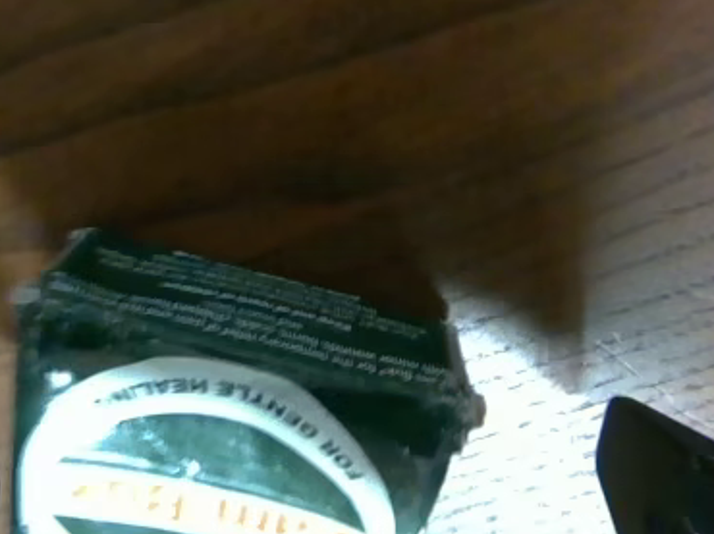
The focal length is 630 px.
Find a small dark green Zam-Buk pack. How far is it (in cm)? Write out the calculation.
Pixel: (251, 411)
Endpoints: (19, 410), (476, 423)
Size in the image = √((476 − 19)² + (423 − 410)²) = 457 px
Real size ≈ 6.3 cm
Distance from the camera = focal length × real size ÷ size in the image = 630 × 6.3 ÷ 457 = 8.7 cm
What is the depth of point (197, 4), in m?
0.091
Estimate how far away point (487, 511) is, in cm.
11.6
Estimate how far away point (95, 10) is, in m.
0.093
